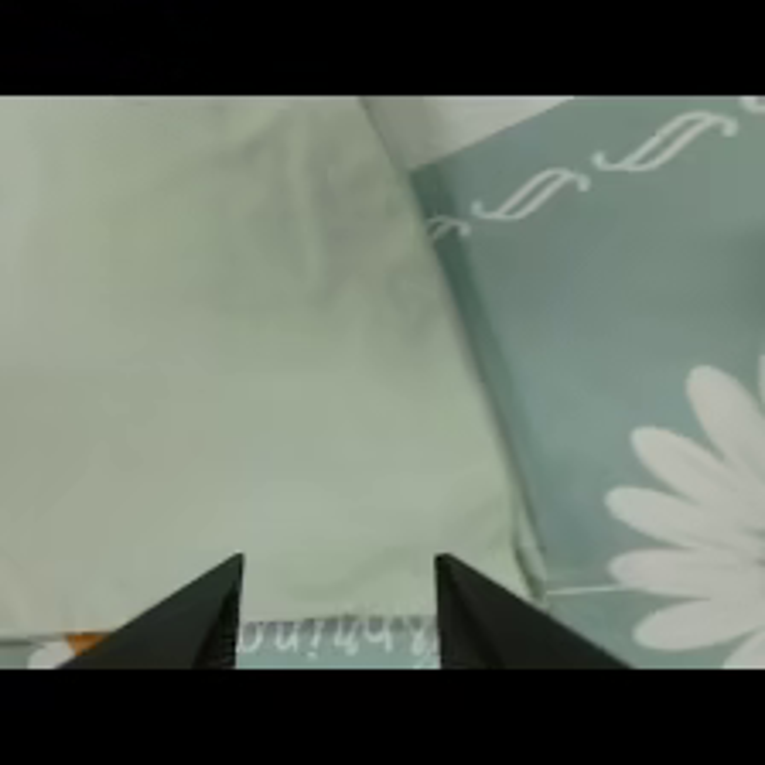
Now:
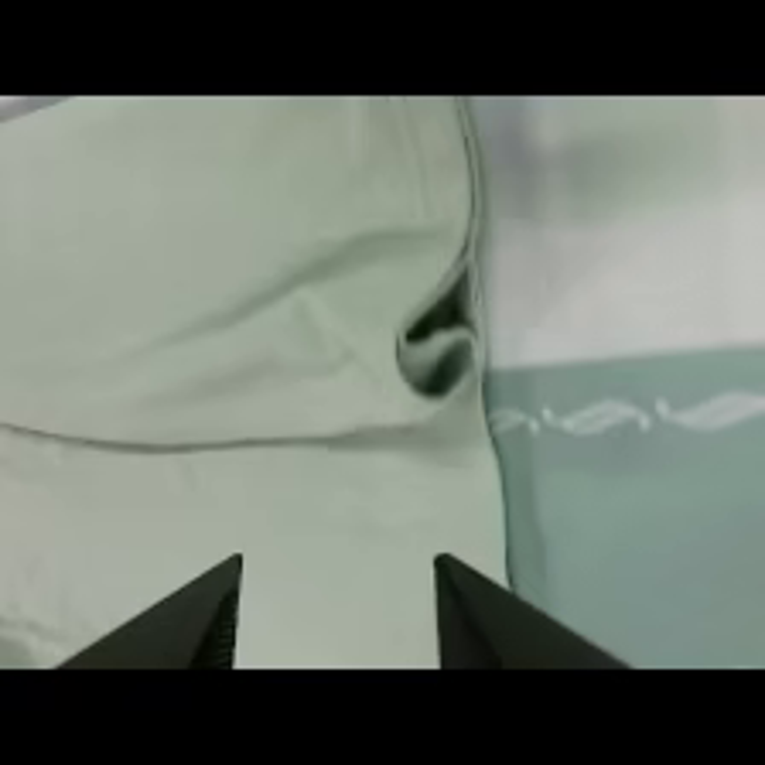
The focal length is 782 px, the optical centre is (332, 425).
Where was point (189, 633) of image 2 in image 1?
on the gripper
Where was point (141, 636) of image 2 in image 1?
on the gripper
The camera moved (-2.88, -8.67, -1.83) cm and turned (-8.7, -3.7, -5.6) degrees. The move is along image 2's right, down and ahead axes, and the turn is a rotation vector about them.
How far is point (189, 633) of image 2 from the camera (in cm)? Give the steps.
In image 1: it moves with the camera, so can't triangulate
Estimated depth: about 14.6 cm
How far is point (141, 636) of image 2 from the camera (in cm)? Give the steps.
In image 1: it moves with the camera, so can't triangulate
Estimated depth: about 14.2 cm
